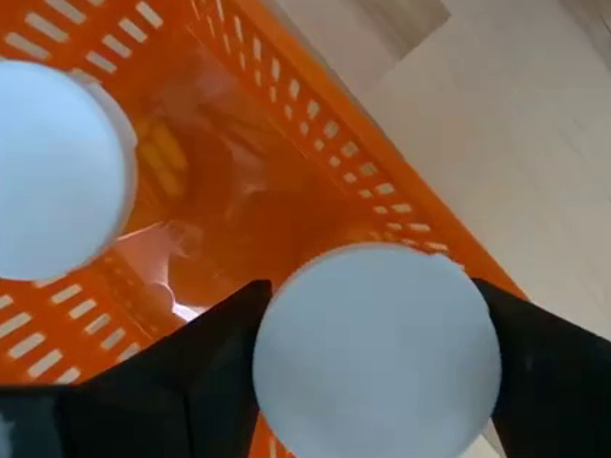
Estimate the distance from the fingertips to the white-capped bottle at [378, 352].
0.032 metres
